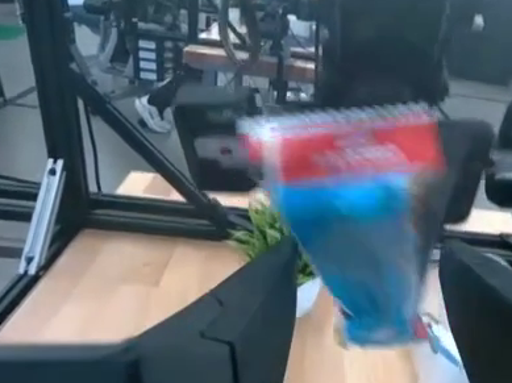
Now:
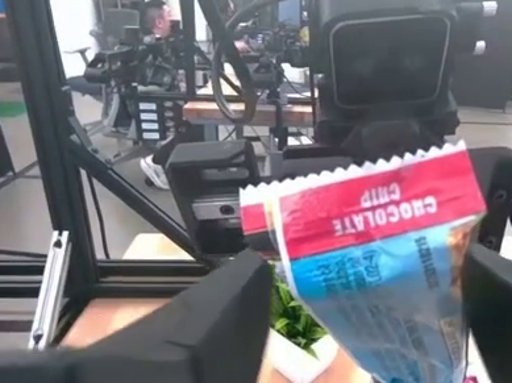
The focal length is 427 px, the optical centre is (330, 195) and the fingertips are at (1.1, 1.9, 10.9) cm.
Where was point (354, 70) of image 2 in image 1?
[358, 34]
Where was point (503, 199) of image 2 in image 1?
[477, 168]
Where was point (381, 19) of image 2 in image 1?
out of view
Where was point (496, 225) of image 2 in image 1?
[468, 190]
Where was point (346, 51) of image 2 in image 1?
[351, 16]
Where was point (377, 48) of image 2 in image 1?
[379, 16]
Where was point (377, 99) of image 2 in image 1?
[376, 63]
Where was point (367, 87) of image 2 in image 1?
[369, 51]
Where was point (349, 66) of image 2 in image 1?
[353, 30]
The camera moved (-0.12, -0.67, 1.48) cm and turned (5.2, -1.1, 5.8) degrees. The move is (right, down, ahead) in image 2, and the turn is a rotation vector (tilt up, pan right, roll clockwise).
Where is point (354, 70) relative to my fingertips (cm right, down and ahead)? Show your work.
Match in image 1: (358, 34)
Lens distortion: small
Without the rotation = (358, 34) rotated by (-5.2, 1.1, -5.8) degrees = (351, 74)
Parallax in y = 74 - 70 = 4 px, too small to triangulate
Depth ~ 17.0 cm
Right of the camera = (x - centre x) * depth / focal length = (354 - 330) * 17.0 / 427 = 1.0 cm
Down from the camera = (y - centre y) * depth / focal length = (70 - 195) * 17.0 / 427 = -5.0 cm
From the fingertips = (right, down, depth) - fingertips = (1.0, -5.0, 17.0) - (1.1, 1.9, 10.9) = (-0.1, -6.9, 6.1) cm
Would closing now pinch that exact spot? no
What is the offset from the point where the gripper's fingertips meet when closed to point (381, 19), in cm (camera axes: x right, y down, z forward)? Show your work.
Match in image 1: out of view, so can't triangulate
Depth ~ 15.6 cm
Right of the camera = (x - centre x) * depth / focal length = (381 - 330) * 15.6 / 427 = 1.9 cm
Down from the camera = (y - centre y) * depth / focal length = (19 - 195) * 15.6 / 427 = -6.4 cm
From the fingertips = (right, down, depth) - fingertips = (1.9, -6.4, 15.6) - (1.1, 1.9, 10.9) = (0.8, -8.3, 4.7) cm
Would closing now pinch that exact spot? no
